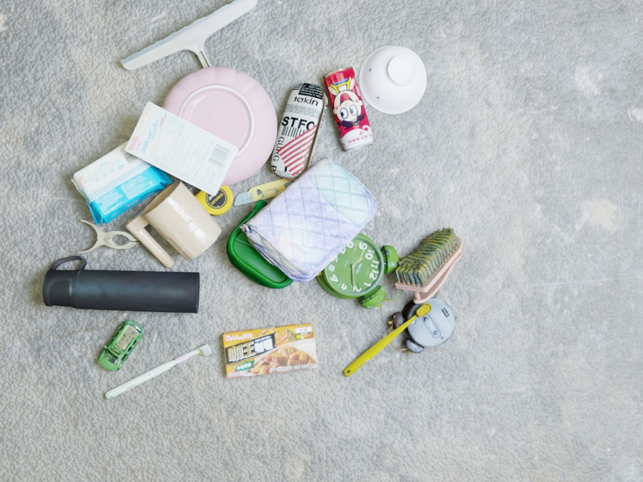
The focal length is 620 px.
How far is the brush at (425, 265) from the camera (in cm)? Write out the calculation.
Opposite edges: (452, 229), (403, 290)
Physical size parallel to the image plane ≈ 13.1 cm
Apparent size = √((452 - 403)² + (290 - 229)²) = 78 px
Distance = focal length × physical size / apparent size = 620 × 13.1 / 78 = 104.1 cm
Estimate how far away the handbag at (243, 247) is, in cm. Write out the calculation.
Opposite edges: (256, 202), (285, 287)
Physical size parallel to the image plane ≈ 14.8 cm
Apparent size = √((285 - 256)² + (287 - 202)²) = 90 px
Distance = focal length × physical size / apparent size = 620 × 14.8 / 90 = 102.0 cm
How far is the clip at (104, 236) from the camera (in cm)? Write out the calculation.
Opposite edges: (80, 219), (137, 242)
Physical size parallel to the image plane ≈ 10.2 cm
Apparent size = √((137 - 80)² + (242 - 219)²) = 61 px
Distance = focal length × physical size / apparent size = 620 × 10.2 / 61 = 103.7 cm
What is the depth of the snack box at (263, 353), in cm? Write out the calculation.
Opposite edges: (223, 355), (315, 345)
Physical size parallel to the image plane ≈ 15.5 cm
Apparent size = √((315 - 223)² + (355 - 345)²) = 93 px
Distance = focal length × physical size / apparent size = 620 × 15.5 / 93 = 103.3 cm
